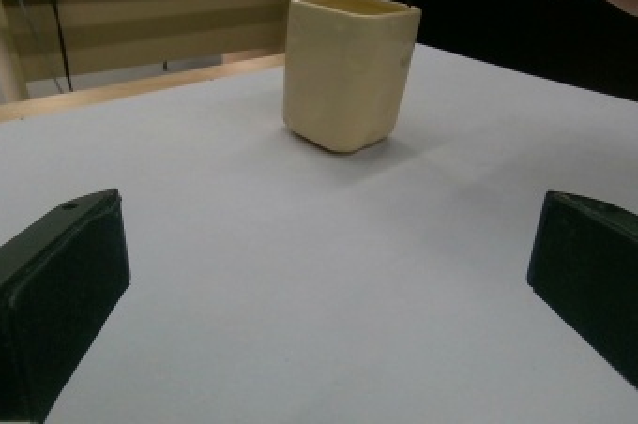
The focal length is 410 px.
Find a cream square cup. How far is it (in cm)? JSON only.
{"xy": [353, 30], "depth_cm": 28.3}
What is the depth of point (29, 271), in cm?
6.2
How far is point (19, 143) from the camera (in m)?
0.328
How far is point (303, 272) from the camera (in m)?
0.231
